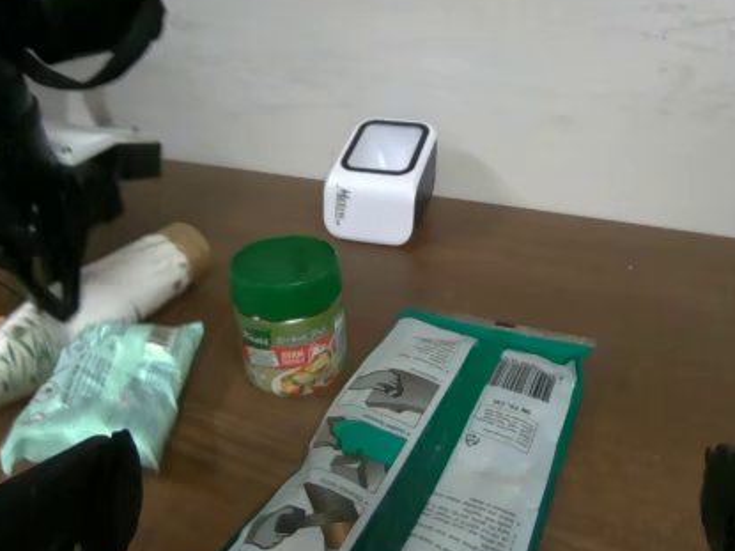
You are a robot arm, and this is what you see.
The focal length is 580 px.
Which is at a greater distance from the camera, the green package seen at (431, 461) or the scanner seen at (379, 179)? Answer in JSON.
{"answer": "scanner"}
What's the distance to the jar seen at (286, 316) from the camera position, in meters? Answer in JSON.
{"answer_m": 0.34}
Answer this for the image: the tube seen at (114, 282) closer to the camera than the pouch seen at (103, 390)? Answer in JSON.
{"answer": false}
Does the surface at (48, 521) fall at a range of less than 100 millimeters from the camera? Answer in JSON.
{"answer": true}
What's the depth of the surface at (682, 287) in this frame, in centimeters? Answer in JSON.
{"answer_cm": 47}
